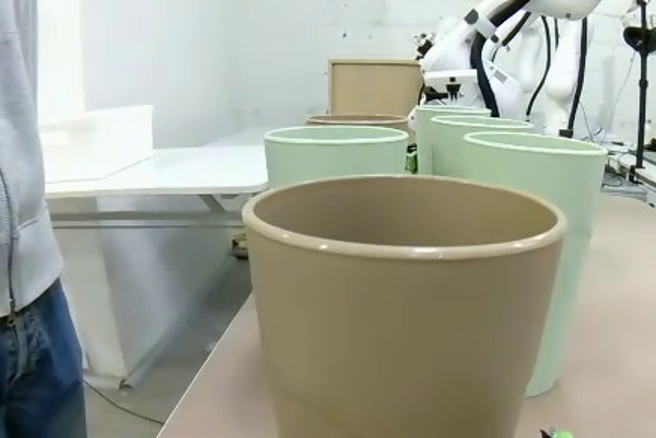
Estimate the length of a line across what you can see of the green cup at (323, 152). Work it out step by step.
Physical span ≈ 8.1 cm
Opposite edges: (267, 159), (406, 143)
Span in pixels = √((406 - 267)² + (159 - 143)²) = 140 px
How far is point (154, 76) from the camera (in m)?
2.208
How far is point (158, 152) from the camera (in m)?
1.513
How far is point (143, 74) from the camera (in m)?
2.099
